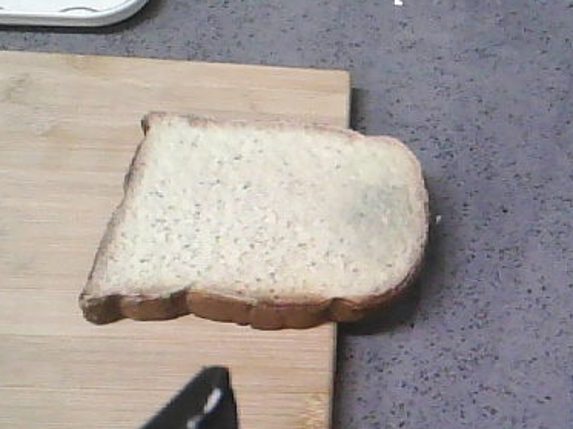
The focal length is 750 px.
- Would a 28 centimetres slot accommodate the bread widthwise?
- yes
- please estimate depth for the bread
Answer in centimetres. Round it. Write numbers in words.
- thirty-three centimetres
